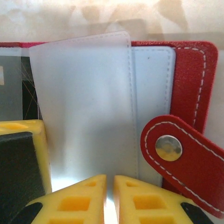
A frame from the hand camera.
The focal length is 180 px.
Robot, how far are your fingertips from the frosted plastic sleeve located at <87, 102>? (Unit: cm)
Something like 4.3 centimeters.
